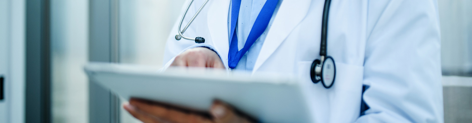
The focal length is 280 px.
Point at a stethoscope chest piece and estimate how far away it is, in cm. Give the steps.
Pixel: (324, 71)
Edges: (323, 56), (325, 87)
Apparent size = sqrt((325 - 323)**2 + (87 - 56)**2) = 31 px
Actual size ~ 4.5 cm
Distance from the camera = focal length * actual size / apparent size = 280 * 4.5 / 31 = 40.6 cm
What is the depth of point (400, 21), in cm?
38.1
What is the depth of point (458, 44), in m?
0.59
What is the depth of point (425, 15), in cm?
36.8
